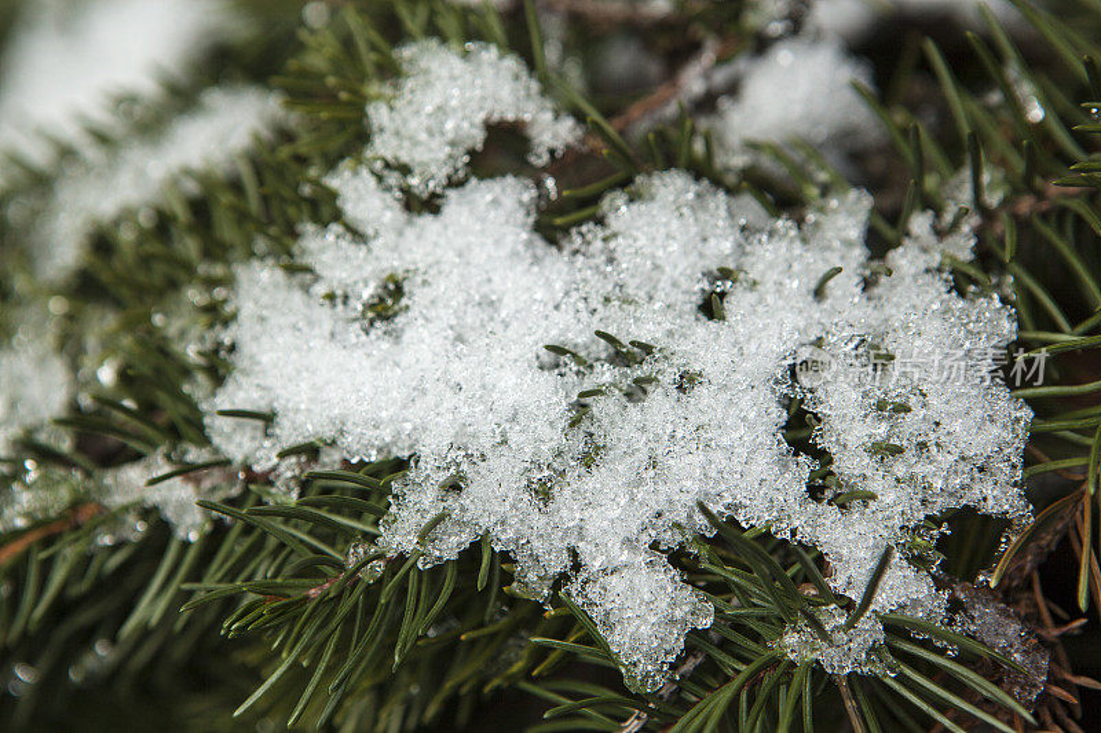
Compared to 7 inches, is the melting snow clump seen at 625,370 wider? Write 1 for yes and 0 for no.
0

